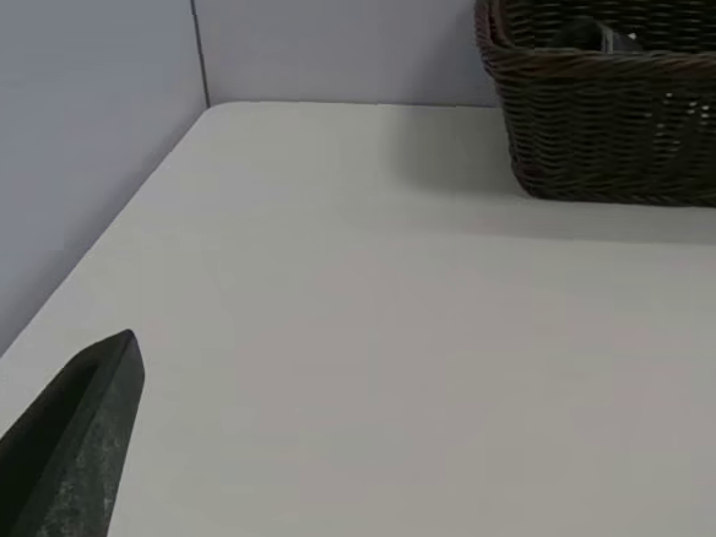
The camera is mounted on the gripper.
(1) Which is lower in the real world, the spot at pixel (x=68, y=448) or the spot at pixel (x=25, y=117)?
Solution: The spot at pixel (x=25, y=117)
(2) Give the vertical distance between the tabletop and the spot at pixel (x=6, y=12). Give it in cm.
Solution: 13.5 cm
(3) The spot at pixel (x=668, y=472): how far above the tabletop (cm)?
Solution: 0.0 cm
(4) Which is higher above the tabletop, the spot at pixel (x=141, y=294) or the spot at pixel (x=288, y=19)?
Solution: The spot at pixel (x=288, y=19)
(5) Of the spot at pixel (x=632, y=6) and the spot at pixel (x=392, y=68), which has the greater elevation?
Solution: The spot at pixel (x=632, y=6)
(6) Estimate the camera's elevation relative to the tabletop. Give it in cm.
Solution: 23.4 cm
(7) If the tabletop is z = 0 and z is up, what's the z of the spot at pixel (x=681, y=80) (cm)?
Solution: 8.3 cm
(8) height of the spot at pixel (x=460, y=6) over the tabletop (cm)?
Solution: 7.0 cm
